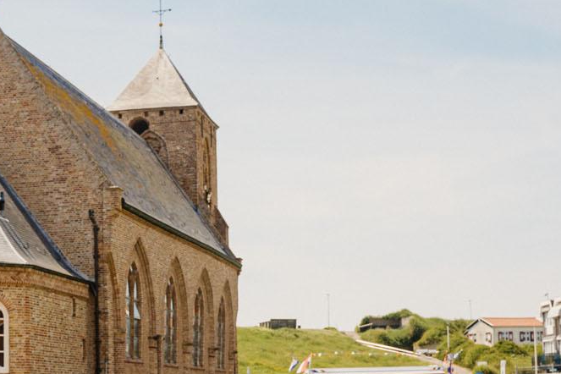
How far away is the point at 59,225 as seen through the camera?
32777 mm

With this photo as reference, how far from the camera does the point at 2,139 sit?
33.6m

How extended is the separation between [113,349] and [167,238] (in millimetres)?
7697

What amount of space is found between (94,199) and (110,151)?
6.13m

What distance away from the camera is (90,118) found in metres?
38.8

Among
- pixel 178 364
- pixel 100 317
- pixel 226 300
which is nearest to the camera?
pixel 100 317

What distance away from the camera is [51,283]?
2915 centimetres

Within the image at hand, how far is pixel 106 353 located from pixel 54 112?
8.17m

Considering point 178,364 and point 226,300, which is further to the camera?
point 226,300

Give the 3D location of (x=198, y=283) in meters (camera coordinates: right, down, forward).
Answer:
(-3.70, 4.35, 44.47)

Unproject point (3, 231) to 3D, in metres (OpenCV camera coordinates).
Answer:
(-8.06, 1.29, 28.68)

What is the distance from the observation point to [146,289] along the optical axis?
3697 cm

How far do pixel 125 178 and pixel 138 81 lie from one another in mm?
15385

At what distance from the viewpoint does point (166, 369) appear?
128ft

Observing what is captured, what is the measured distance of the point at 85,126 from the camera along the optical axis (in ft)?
120

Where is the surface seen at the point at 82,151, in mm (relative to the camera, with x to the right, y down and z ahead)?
(-6560, -1153, 32949)

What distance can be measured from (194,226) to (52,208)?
13.4m

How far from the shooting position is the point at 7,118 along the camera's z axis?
3361cm

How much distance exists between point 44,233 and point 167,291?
8679mm

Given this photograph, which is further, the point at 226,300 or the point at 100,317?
the point at 226,300

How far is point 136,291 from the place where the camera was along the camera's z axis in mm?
36446

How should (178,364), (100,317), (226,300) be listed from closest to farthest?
(100,317) → (178,364) → (226,300)
